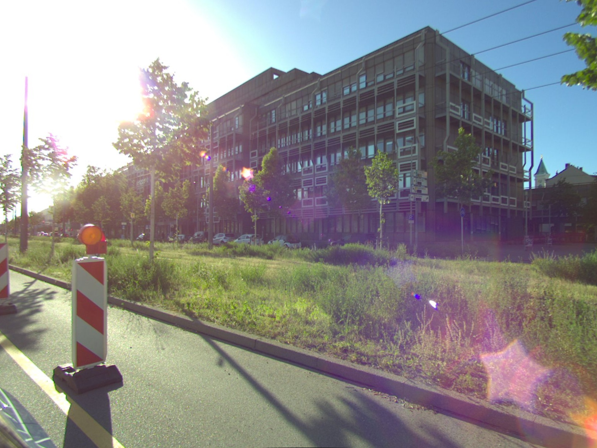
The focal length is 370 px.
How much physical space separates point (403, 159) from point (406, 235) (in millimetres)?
7420

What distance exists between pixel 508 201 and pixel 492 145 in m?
7.57

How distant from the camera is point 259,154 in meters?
59.0

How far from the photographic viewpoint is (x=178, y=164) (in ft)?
35.7

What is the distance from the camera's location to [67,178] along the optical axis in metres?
16.3

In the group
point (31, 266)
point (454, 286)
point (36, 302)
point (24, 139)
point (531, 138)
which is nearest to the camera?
point (454, 286)

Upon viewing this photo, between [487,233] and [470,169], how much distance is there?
67.7 feet

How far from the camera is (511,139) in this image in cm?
4443

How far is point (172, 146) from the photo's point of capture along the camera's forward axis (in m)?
9.98

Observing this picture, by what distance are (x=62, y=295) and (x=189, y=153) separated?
4540mm

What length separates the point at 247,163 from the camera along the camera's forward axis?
57810 mm

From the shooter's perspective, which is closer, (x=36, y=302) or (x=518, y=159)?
(x=36, y=302)

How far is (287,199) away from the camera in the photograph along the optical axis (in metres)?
42.1

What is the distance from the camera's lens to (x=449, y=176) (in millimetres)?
27068

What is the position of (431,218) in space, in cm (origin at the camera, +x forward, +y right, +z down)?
(3564, 1285, -52)

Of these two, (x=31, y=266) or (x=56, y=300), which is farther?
(x=31, y=266)

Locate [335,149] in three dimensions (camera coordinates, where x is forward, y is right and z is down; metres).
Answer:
(45.52, 4.64, -8.89)

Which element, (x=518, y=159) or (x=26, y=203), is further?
(x=518, y=159)

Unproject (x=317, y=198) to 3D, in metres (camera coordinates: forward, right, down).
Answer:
(52.06, 2.72, -3.54)

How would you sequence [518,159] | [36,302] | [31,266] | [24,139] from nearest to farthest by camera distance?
[36,302] < [31,266] < [24,139] < [518,159]

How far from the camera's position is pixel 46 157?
16452 mm

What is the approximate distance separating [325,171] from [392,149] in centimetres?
1008

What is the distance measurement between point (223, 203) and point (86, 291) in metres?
40.4
